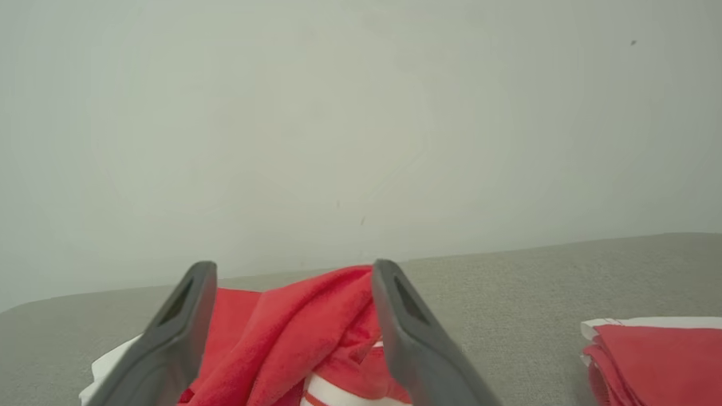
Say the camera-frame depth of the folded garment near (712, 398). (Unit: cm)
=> ~20.4 centimetres
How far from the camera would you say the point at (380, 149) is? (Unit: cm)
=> ~59.2 centimetres
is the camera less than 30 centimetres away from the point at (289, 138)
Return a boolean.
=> false
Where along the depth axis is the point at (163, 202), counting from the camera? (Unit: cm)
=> ~63.2 centimetres
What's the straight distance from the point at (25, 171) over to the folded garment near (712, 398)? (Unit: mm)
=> ~904 millimetres
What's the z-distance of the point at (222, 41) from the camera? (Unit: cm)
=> ~55.0 centimetres
